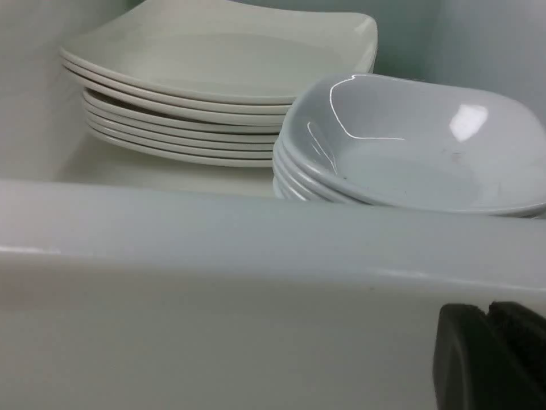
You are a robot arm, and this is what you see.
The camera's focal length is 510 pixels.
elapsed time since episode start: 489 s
Q1. how far away is the spot at (322, 75) from the camera in this shot
In millimeters, please.
A1. About 412 millimetres.

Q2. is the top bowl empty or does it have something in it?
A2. The top bowl is empty.

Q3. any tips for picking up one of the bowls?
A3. Grip the top one gently by its rim and lift it straight up so it doesn't knock the others.

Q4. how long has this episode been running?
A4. It has been running for 489 s.

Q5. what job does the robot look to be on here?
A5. Probably fetching or putting away dishes

Q6. please estimate depth for the spot near (199, 318)
In millimeters, please.
A6. About 131 millimetres.

